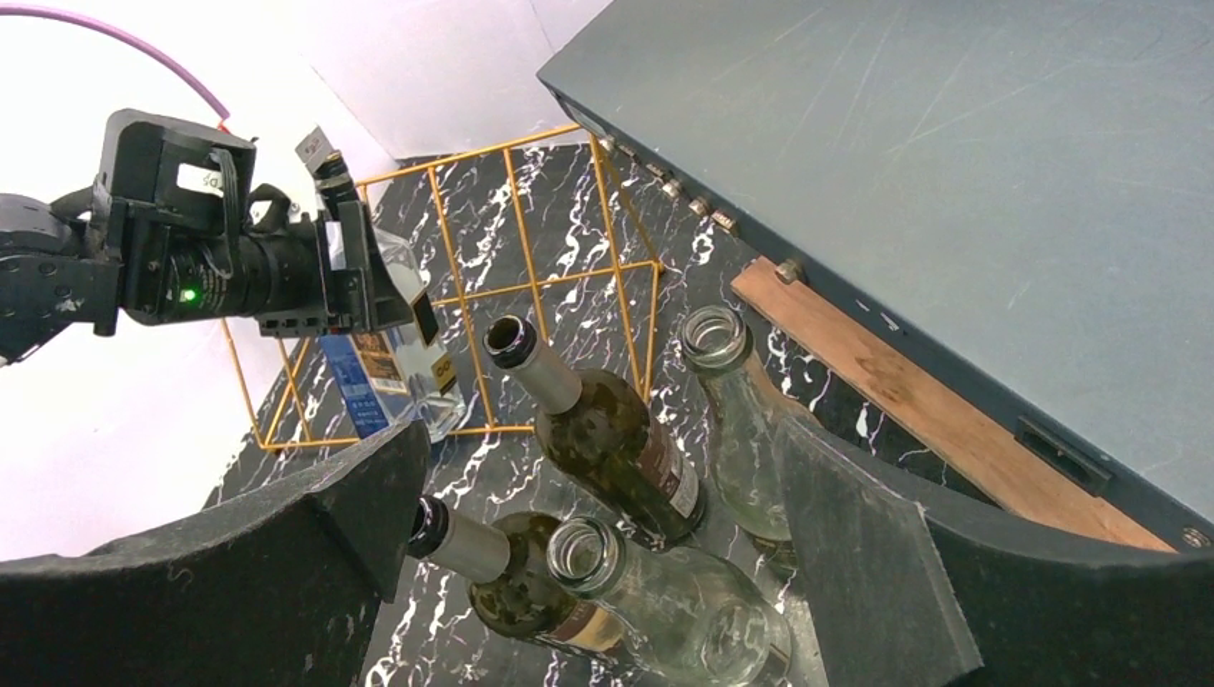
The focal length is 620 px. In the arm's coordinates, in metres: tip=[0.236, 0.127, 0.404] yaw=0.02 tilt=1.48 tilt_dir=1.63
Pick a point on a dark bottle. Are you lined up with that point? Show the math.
Dark bottle: at (524, 607)
Spot straight below the gripper: (705, 542)
Gap right in the image ~ -0.135 m
Gap up in the image ~ 0.010 m, ignoring height (the point only appears below the landing spot because of the viewpoint)
Image right, in the arm's axes = (cos(yaw), sin(yaw)) = (cos(0.02), sin(0.02)) = (1.000, 0.020)
Image up, in the arm's axes = (-sin(yaw), cos(yaw)) = (-0.020, 1.000)
Move = gap right * image right + gap up * image up = -0.135 * (1.000, 0.020) + 0.010 * (-0.020, 1.000) = (-0.135, 0.007) m
Target = tip + move = (0.236, 0.127) + (-0.135, 0.007) = (0.101, 0.134) m
Distance to move = sqrt((-0.135)**2 + 0.007**2) = 0.135 m
Lined up (within 0.02 m)? 0.135 >= 0.02, so no
